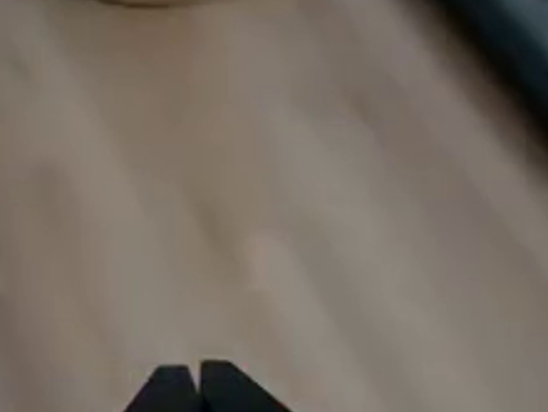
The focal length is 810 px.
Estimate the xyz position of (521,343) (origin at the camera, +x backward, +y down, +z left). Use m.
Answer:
(-0.348, 0.056, -0.096)

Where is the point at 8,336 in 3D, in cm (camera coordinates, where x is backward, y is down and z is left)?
(-29.9, 5.0, 10.2)

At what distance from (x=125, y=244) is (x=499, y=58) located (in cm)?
20.3

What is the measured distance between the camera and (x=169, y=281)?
0.326 metres

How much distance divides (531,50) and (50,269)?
9.59 inches

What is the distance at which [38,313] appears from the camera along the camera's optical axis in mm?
306

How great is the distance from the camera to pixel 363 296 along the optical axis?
1.125 feet

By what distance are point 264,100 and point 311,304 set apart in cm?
10.2

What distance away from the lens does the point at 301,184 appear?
365 millimetres

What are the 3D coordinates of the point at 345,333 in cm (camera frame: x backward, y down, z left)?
(-33.3, 5.1, -2.7)

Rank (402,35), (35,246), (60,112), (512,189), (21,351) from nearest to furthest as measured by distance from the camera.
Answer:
(21,351) < (35,246) < (60,112) < (512,189) < (402,35)

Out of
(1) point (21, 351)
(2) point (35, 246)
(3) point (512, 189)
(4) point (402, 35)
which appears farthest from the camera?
(4) point (402, 35)

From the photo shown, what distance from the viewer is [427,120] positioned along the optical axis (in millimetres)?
398

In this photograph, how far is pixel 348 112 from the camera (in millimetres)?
391

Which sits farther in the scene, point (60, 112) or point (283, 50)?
point (283, 50)

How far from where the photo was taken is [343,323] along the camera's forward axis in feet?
1.099

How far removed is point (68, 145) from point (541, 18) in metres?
0.230

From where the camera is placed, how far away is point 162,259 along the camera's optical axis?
1.085 feet

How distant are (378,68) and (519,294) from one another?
124mm

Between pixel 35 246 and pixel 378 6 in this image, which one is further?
pixel 378 6

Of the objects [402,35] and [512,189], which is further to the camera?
[402,35]

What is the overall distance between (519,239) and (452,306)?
47mm

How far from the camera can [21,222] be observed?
0.325 m
